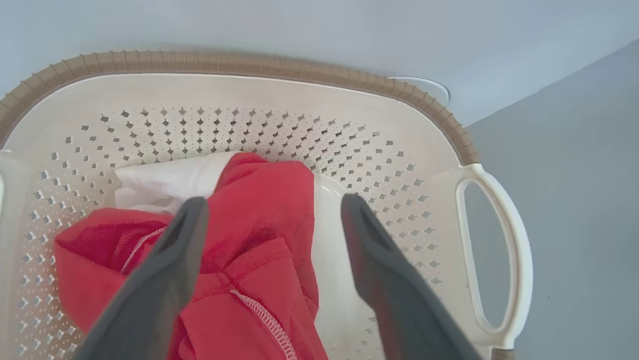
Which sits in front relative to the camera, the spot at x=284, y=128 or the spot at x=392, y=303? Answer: Closer: the spot at x=392, y=303
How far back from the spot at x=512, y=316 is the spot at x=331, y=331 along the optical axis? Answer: 11.6 centimetres farther.
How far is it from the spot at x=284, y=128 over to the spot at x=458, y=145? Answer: ~11.4 centimetres
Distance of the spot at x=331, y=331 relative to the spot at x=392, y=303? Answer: ~25.2 centimetres
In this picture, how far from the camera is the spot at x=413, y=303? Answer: Somewhere near 6.9 centimetres.
